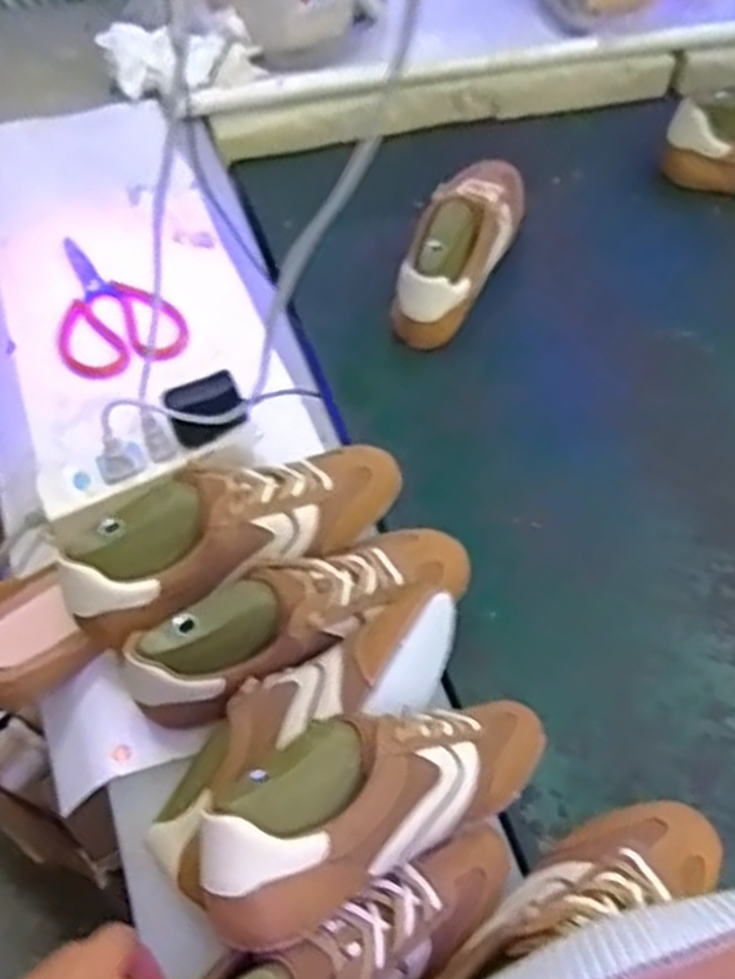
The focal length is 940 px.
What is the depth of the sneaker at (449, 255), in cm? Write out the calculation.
Edges: (504, 160), (400, 341)
Physical size across the view ≈ 21.3 cm
Size in the image = √((504 - 400)² + (341 - 160)²) = 209 px
Distance from the camera = focal length × physical size / size in the image = 940 × 21.3 / 209 = 95.8 cm
